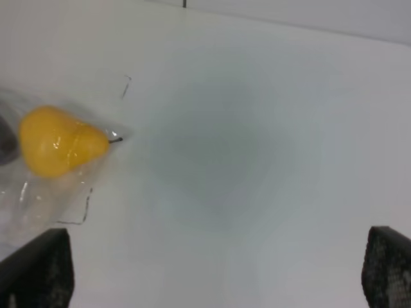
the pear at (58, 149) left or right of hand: Left
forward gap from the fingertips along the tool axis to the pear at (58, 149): 11 in
